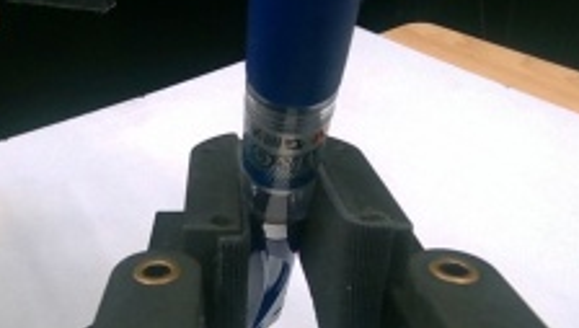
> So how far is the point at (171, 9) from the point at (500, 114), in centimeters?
About 86.3 centimeters.
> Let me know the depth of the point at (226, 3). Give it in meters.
About 1.229 meters.
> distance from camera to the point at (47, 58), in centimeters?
About 103.5 centimeters.
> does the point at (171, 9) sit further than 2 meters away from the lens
No.
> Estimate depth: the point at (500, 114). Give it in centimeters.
About 45.5 centimeters.
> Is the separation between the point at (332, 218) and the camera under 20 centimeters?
Yes.
